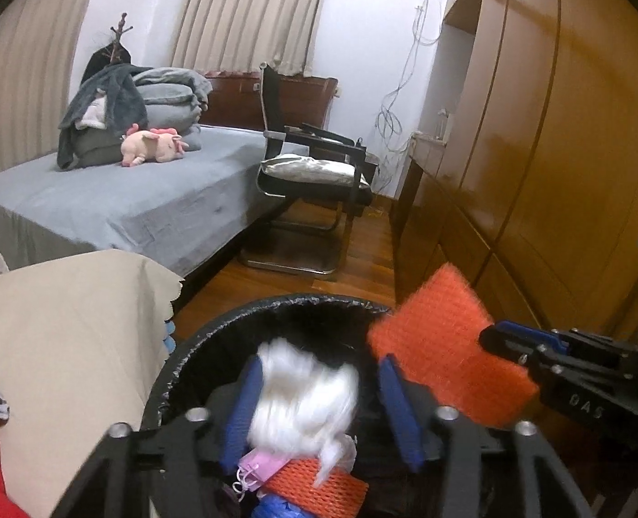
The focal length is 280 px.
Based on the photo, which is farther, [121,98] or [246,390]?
[121,98]

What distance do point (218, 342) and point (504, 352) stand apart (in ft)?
0.817

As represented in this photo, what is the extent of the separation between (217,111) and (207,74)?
1.384ft

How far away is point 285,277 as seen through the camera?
4.170ft

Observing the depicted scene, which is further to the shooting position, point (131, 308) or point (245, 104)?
point (245, 104)

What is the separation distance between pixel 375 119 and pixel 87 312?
7.647ft

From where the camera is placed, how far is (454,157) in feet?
2.987

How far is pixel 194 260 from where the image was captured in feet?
2.996

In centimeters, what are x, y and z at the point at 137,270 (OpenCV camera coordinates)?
(-26.1, 1.0, 34.2)

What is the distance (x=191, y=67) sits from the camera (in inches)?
79.32

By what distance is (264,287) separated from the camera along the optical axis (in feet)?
3.852

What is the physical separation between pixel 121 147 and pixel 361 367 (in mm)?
1263

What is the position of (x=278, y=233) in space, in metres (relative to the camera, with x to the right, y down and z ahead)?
(-0.230, -0.145, 1.592)

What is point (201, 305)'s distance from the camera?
1000 mm

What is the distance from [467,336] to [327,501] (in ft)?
0.727

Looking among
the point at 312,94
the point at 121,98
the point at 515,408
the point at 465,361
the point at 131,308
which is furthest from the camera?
the point at 312,94

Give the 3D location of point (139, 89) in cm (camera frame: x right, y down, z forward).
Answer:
(-88.3, -87.6, 98.9)

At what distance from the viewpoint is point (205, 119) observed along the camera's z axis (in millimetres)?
2254

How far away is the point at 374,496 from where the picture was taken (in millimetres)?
225

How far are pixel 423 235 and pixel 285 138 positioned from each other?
68.6 centimetres

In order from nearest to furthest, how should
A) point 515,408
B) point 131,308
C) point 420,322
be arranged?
point 515,408
point 420,322
point 131,308

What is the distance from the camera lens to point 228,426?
0.237 ft

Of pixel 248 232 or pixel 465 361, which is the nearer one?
pixel 465 361
